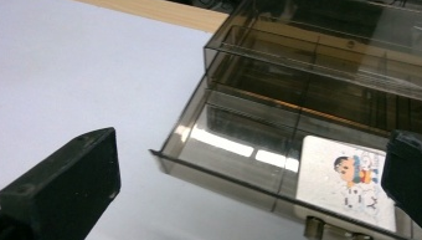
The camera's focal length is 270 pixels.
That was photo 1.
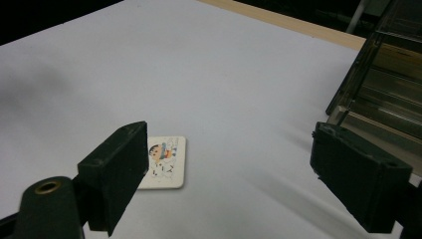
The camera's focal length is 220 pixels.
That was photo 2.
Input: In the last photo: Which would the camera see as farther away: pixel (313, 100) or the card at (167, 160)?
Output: Pixel (313, 100)
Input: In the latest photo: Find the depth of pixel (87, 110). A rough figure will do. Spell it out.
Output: Ten inches
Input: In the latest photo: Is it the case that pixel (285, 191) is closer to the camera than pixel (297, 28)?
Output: Yes
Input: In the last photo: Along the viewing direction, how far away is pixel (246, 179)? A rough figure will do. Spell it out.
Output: Eight inches
